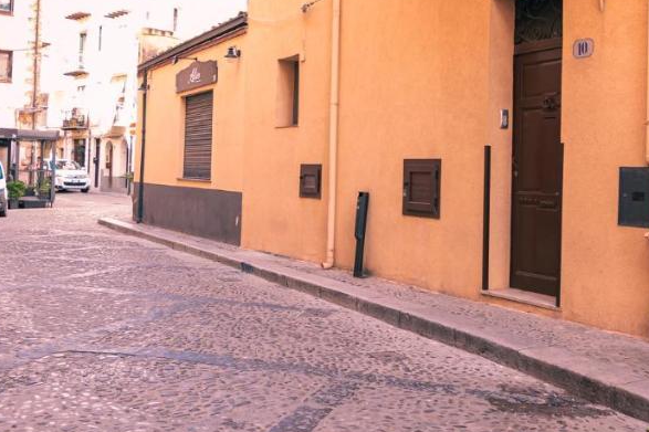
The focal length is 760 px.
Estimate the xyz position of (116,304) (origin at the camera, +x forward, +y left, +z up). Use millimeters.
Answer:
(7957, 2116, -884)

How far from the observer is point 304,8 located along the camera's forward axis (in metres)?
11.4

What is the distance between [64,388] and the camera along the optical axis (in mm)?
4879

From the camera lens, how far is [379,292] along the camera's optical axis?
28.1ft

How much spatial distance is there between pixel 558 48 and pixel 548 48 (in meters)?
0.13

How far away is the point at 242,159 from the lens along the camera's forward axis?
1387cm

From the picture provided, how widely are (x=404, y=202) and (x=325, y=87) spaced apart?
2682 mm

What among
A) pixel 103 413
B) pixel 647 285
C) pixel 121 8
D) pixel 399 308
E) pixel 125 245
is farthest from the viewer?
pixel 121 8

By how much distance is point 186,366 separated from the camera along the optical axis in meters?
5.48

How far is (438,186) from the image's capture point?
27.9 feet

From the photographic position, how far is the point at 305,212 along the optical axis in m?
11.6

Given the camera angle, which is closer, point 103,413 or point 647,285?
point 103,413

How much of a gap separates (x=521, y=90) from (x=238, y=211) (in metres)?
7.22

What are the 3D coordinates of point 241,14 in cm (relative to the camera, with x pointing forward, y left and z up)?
(1386, 153, 375)

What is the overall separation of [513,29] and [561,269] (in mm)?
2668

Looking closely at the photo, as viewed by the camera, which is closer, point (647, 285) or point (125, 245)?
point (647, 285)

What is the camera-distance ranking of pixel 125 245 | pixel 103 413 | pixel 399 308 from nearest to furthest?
1. pixel 103 413
2. pixel 399 308
3. pixel 125 245

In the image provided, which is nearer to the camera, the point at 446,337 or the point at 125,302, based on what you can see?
the point at 446,337

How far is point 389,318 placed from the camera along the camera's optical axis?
7.49 metres

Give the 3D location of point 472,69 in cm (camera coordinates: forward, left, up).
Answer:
(794, -159, 158)

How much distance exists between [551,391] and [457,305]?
8.57 feet

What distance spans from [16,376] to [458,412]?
113 inches

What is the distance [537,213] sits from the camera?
25.1ft
